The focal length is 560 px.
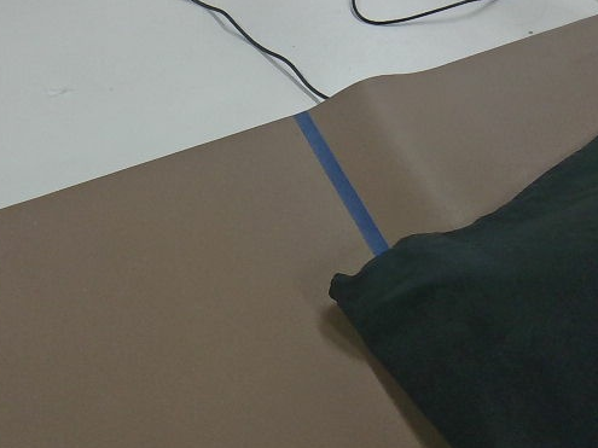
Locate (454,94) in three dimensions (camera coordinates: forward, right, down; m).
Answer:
(0.393, 0.109, -0.090)

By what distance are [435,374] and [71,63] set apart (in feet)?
1.510

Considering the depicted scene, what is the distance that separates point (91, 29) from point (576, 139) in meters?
0.469

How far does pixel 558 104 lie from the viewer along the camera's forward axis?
39.1 cm

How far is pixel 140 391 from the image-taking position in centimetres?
28.5

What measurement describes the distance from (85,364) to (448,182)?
0.237 m

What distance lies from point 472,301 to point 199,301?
145 mm

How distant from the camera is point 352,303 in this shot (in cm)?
29.9

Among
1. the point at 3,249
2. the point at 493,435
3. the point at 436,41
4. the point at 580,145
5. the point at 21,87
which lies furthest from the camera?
the point at 436,41

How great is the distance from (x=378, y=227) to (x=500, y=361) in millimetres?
103

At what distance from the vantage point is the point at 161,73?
21.48 inches

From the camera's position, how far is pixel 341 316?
31.1 cm

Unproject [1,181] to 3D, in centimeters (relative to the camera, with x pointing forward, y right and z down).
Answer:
(47.3, -25.2, -3.6)

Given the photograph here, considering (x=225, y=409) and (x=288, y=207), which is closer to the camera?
(x=225, y=409)

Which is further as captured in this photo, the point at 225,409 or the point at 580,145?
the point at 580,145

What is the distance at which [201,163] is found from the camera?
0.359 metres

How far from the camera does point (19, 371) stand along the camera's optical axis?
289 mm

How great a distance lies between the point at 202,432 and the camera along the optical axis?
10.85 inches

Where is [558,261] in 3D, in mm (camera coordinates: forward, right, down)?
(303, 139, 20)

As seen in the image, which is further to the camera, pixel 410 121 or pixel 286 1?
pixel 286 1

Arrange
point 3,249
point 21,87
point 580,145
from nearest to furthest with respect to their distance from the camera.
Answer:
point 3,249 → point 580,145 → point 21,87

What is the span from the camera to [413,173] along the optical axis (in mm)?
358

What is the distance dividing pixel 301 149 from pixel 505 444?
207 millimetres
